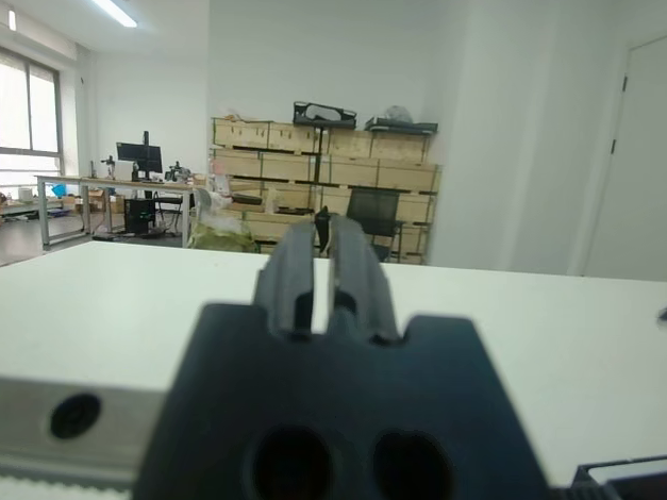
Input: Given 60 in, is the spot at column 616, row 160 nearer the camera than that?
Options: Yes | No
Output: No
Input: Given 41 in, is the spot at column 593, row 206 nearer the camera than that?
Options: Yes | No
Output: No
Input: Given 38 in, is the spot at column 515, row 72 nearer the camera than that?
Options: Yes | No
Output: No
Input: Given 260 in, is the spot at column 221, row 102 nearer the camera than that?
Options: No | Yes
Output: Yes
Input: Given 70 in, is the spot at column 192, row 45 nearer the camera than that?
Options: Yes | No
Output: No
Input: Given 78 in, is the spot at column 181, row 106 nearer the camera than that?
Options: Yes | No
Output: No
